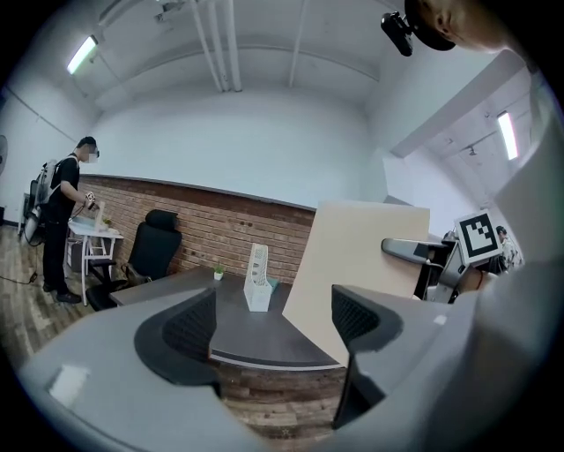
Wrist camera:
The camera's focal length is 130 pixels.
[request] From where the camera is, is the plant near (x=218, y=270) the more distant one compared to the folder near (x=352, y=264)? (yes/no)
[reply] yes
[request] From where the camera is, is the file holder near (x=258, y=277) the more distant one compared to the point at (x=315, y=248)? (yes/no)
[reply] yes
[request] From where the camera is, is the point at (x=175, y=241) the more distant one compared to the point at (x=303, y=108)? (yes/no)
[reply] no
